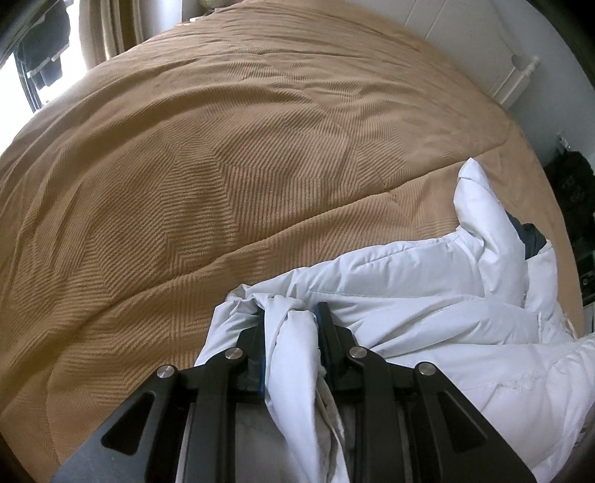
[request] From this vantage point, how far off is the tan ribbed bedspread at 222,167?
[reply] 4.8 inches
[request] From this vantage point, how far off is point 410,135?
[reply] 7.4 inches
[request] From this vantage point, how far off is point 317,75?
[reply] 8.0 inches
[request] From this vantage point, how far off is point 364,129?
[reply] 6.8 inches
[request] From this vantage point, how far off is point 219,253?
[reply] 4.2 inches
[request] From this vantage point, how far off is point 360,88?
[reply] 8.3 inches
